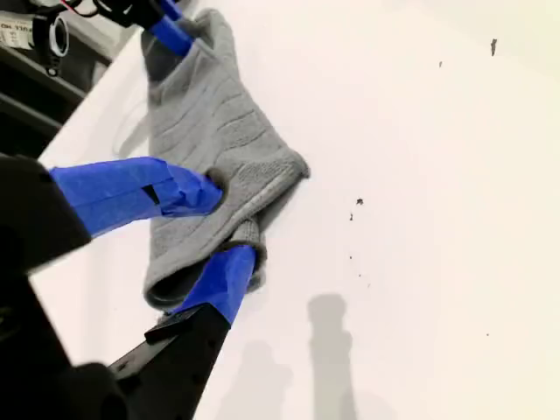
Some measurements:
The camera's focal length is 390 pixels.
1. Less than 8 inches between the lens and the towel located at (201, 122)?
nope
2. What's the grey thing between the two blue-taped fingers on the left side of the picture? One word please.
Towel
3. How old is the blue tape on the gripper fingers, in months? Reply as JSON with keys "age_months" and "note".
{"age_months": null, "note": "can't tell the tape's age from a photo"}
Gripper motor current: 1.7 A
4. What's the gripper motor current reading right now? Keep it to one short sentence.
The gripper motor current reads 1.7 A.
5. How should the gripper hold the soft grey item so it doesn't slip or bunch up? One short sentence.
Pinch a folded edge firmly between the fingertips and lift slowly so the fabric doesn't slip or bunch up.
